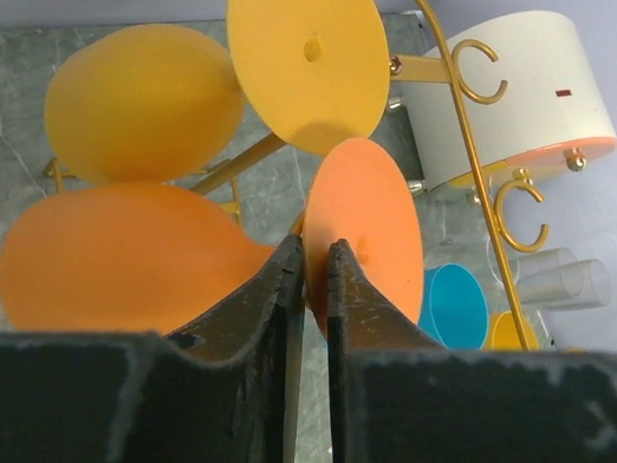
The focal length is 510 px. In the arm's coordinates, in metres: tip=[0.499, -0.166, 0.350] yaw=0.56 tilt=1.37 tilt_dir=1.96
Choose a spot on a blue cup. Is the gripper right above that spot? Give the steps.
Blue cup: pixel (453, 321)
Spot straight below the gripper: (50, 342)
Gap right in the image ~ 0.318 m
Gap up in the image ~ 0.036 m
Image right, in the arm's axes = (cos(yaw), sin(yaw)) = (cos(0.56), sin(0.56)) = (0.847, 0.531)
Image up, in the arm's axes = (-sin(yaw), cos(yaw)) = (-0.531, 0.847)
Move = gap right * image right + gap up * image up = 0.318 * (0.847, 0.531) + 0.036 * (-0.531, 0.847) = (0.250, 0.199) m
New position = tip + move = (0.499, -0.166) + (0.250, 0.199) = (0.749, 0.033) m
Distance to move = sqrt(0.250**2 + 0.199**2) = 0.320 m
Lined up (within 0.02 m)? 0.320 >= 0.02, so no
